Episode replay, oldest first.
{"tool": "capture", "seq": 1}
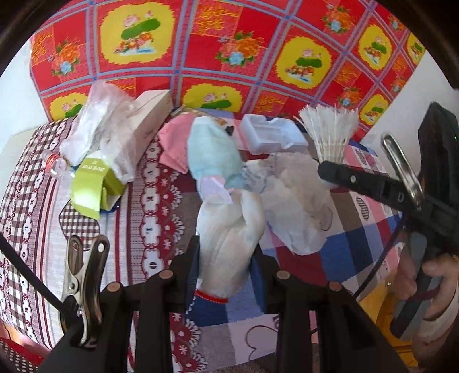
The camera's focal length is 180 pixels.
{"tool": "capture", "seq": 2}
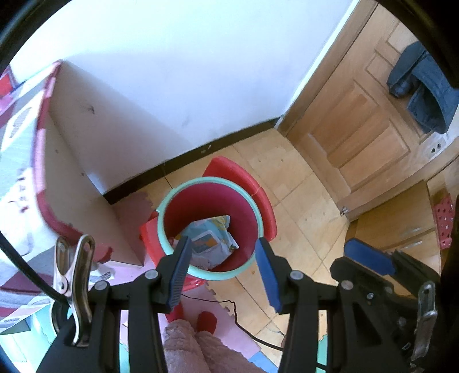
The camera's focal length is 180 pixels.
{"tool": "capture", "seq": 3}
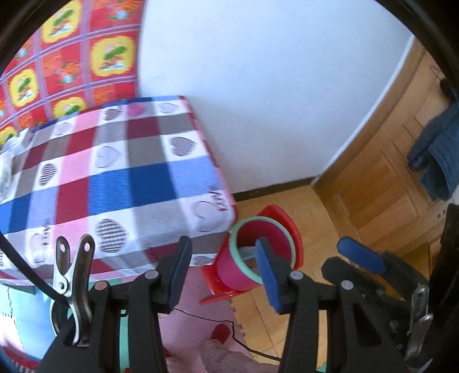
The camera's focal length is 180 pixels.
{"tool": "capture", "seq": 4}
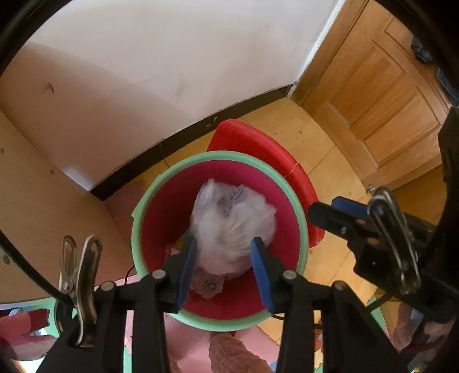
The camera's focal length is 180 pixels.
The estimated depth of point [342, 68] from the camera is 24.2 inches.
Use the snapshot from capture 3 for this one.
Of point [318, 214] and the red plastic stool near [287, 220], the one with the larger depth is point [318, 214].
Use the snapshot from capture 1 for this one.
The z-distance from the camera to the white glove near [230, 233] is 3.9 inches.
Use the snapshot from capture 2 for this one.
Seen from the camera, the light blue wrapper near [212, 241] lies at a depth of 20.2 inches.
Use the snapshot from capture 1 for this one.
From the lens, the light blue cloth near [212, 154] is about 8.1 inches away.
